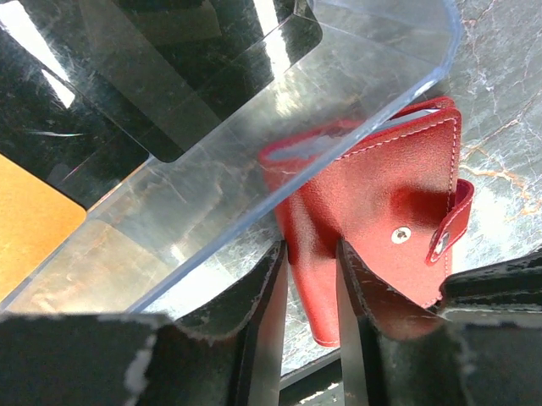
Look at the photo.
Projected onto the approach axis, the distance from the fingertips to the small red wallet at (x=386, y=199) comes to 1.2 cm.
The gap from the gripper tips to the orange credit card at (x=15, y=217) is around 9.6 cm.
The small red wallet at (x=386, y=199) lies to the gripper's right.
